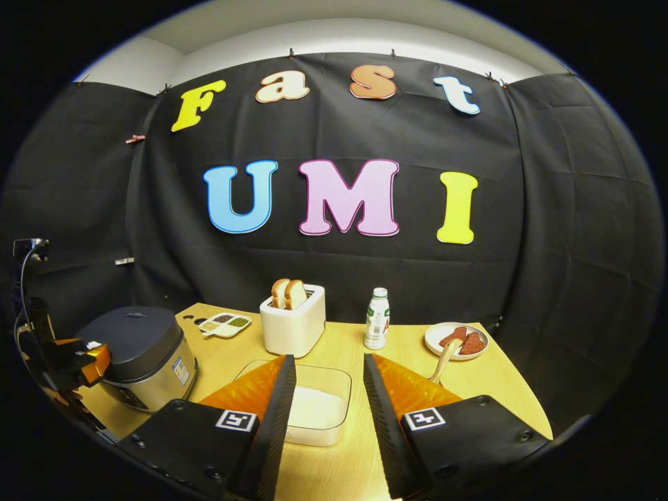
> What is the distance between the camera and the small bottle at (377,319)?
1: 583 millimetres
2: 173 millimetres
3: 1070 millimetres
4: 318 millimetres
1
> What distance is the white toaster at (292,318) from the camera at?
1: 1052 millimetres
2: 528 millimetres
2
> How far would I have to move to get from the compartment dish at (223,323) to the white toaster at (292,318) in a straight line?
1: 339 millimetres
2: 182 millimetres
1
> Is the separation between the compartment dish at (223,323) and the camera under 400 millimetres?
1: No
2: Yes
1
> Where along the depth axis is pixel (317,178), counting from the camera?
1: 572 millimetres
2: 807 millimetres
2
> checking depth order, pixel (326,369) or pixel (205,140) nearer the camera?
1: pixel (205,140)
2: pixel (326,369)
2
> Where along the depth axis is pixel (244,201), counting from the camera?
1: 349 millimetres
2: 536 millimetres
3: 825 millimetres
3
